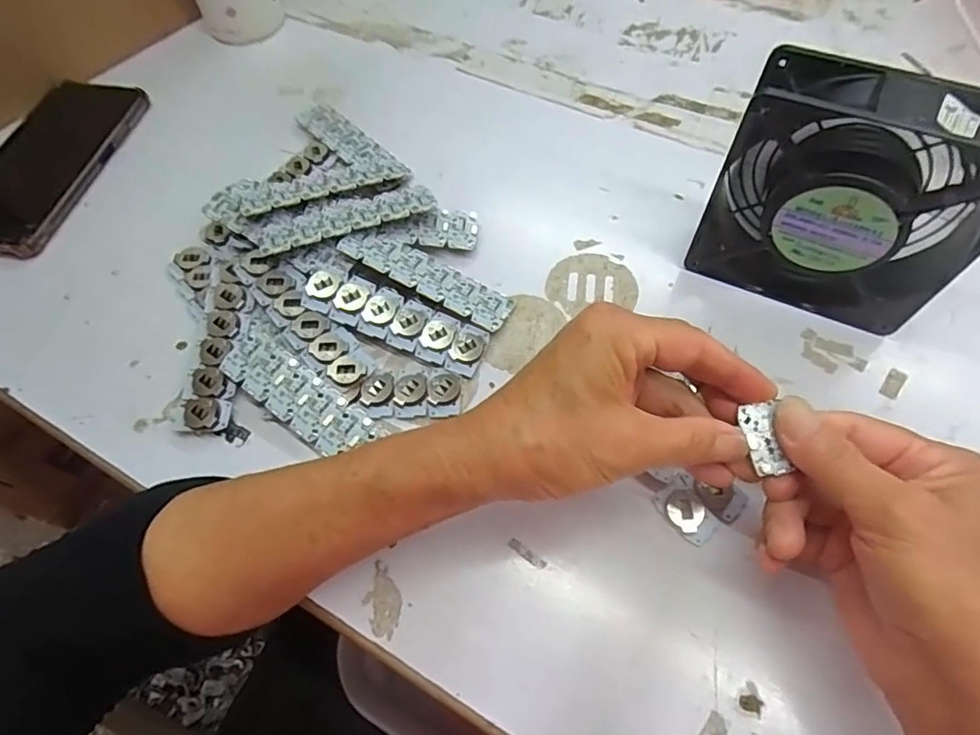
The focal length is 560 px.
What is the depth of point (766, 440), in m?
0.225
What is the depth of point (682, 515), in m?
0.266
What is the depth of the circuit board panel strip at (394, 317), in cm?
31.8
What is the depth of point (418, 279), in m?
0.329
